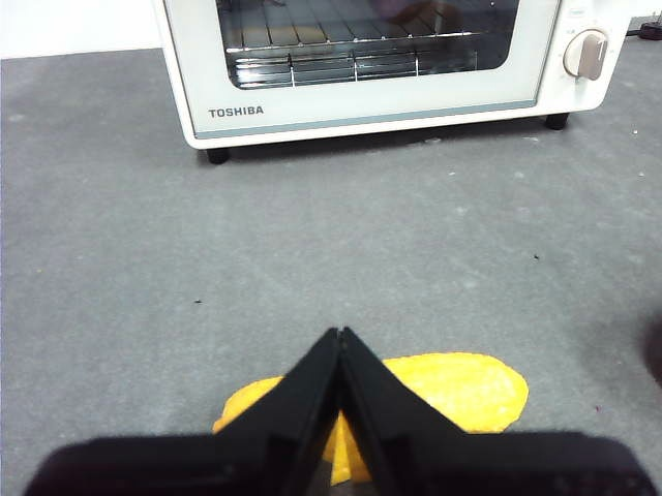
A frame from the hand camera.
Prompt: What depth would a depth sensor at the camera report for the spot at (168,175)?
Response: 40.6 centimetres

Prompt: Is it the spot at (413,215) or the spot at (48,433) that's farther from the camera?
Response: the spot at (413,215)

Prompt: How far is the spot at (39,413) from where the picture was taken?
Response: 23.2 centimetres

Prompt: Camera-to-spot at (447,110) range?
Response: 40.4 centimetres

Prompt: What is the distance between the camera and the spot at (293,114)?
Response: 38.2 centimetres

